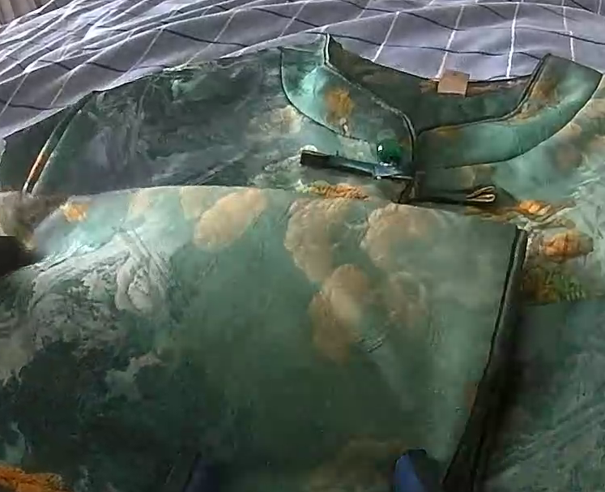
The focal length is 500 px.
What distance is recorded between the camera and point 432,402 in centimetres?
10.6

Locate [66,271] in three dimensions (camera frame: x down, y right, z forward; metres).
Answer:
(0.006, -0.076, 0.149)

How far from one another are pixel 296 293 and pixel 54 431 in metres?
0.07

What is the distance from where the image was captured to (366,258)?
0.13 metres

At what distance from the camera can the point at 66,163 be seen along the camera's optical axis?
226mm

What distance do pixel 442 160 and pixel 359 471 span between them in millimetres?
139

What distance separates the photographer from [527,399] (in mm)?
108

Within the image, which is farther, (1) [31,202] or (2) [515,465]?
(1) [31,202]

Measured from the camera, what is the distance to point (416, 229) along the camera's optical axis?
0.430ft

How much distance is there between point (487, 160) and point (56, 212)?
175mm

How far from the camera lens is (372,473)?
0.10 m

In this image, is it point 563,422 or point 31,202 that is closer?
point 563,422

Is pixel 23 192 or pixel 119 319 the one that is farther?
pixel 23 192

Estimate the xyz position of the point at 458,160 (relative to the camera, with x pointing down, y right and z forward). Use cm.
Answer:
(-3.7, 6.4, 19.8)

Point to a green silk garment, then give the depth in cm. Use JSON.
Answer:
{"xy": [295, 305], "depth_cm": 12.3}

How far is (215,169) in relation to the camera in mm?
212

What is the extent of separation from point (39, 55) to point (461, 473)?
2.237 feet

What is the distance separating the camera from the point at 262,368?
0.383 ft
